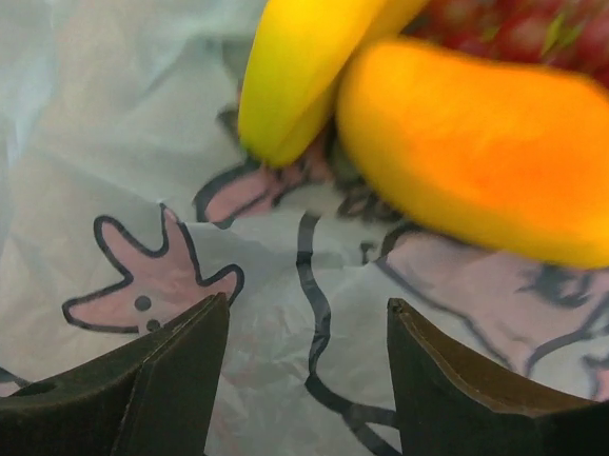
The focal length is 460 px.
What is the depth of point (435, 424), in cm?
8.4
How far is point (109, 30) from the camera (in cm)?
20.3
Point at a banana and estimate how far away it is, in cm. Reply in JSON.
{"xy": [312, 32], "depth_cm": 14.1}
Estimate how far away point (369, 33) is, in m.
0.158
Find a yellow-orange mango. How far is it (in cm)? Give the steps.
Location: (502, 150)
Edges: (486, 246), (525, 65)
Size in the image = √((525 − 486)² + (246 − 65)²) = 185 px
Real size ≈ 6.1 cm
Distance = focal length × real size / size in the image = 460 × 6.1 / 185 = 15.2 cm
